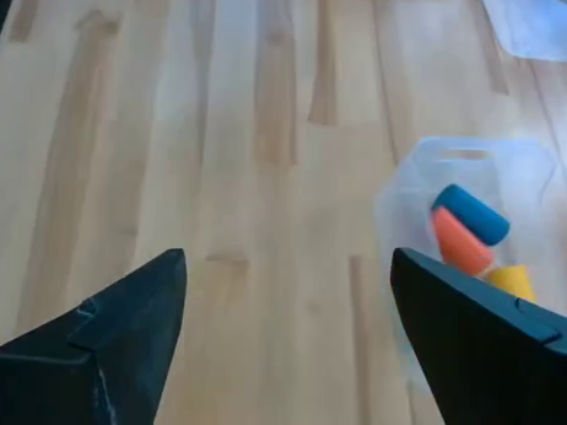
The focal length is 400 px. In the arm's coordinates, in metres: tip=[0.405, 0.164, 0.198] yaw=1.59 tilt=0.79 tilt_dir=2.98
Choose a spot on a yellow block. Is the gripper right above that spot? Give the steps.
Yellow block: pixel (509, 278)
Spot straight below the gripper: (228, 338)
Offset right in the picture ≈ 0.238 m
Offset up in the picture ≈ 0.049 m
Picture right, in the arm's axes = (cos(yaw), sin(yaw)) = (cos(1.59), sin(1.59)) = (-0.019, 1.000)
Picture up, in the arm's axes = (-sin(yaw), cos(yaw)) = (-1.000, -0.019)
Move = offset right × picture right + offset up × picture up = 0.238 × (-0.019, 1.000) + 0.049 × (-1.000, -0.019) = (-0.054, 0.237) m
Goal = tip + move = (0.405, 0.164) + (-0.054, 0.237) = (0.351, 0.401) m
Distance to move = √((-0.054)² + 0.237²) = 0.243 m
Lined up (within 0.02 m)? 0.243 ≥ 0.02, so no
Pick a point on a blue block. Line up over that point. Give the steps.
Blue block: pixel (481, 220)
Spot straight below the gripper: (228, 338)
Offset right in the picture ≈ 0.219 m
Offset up in the picture ≈ 0.100 m
Picture right, in the arm's axes = (cos(yaw), sin(yaw)) = (cos(1.59), sin(1.59)) = (-0.019, 1.000)
Picture up, in the arm's axes = (-sin(yaw), cos(yaw)) = (-1.000, -0.019)
Move = offset right × picture right + offset up × picture up = 0.219 × (-0.019, 1.000) + 0.100 × (-1.000, -0.019) = (-0.104, 0.217) m
Goal = tip + move = (0.405, 0.164) + (-0.104, 0.217) = (0.301, 0.381) m
Distance to move = √((-0.104)² + 0.217²) = 0.241 m
Lined up already (within 0.02 m)? 0.241 ≥ 0.02, so no
